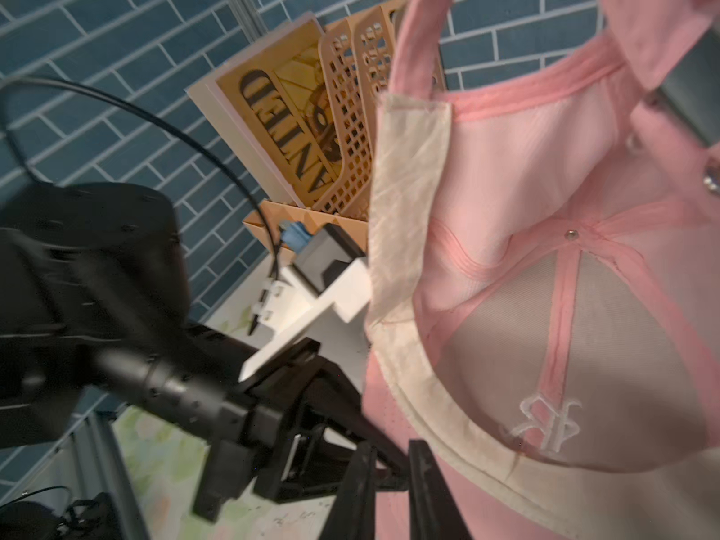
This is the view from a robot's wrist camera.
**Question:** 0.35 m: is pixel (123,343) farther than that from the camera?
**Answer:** No.

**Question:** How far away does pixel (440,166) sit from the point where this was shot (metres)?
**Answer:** 0.127 m or so.

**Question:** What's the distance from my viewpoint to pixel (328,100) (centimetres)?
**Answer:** Looks like 59.9 cm.

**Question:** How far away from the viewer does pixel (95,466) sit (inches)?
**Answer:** Its depth is about 20.0 in.

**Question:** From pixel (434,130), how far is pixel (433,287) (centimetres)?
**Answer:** About 7.7 cm apart.

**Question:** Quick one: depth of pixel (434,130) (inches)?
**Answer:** Estimated at 4.7 in.

